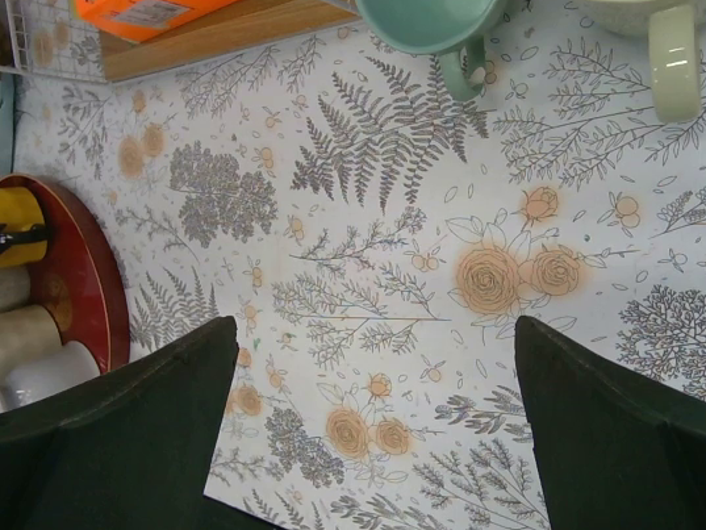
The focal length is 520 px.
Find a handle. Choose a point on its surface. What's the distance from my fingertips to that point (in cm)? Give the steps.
Where the fingertips would meet: pixel (374, 326), depth ≈ 14.9 cm
Handle: pixel (675, 50), depth ≈ 18.0 cm
Ahead = object depth - fingertip depth = 18.0 - 14.9 = 3.1 cm
Right of the fingertips ≈ 10.5 cm
Down from the fingertips ≈ -9.3 cm
Total distance = sqrt(ahead^2 + right^2 + down^2) = sqrt(3.1^2 + 10.5^2 + (-9.3)^2) = 14.4 cm
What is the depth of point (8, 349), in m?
0.568
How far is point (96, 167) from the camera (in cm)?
52.3
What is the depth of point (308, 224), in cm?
38.4
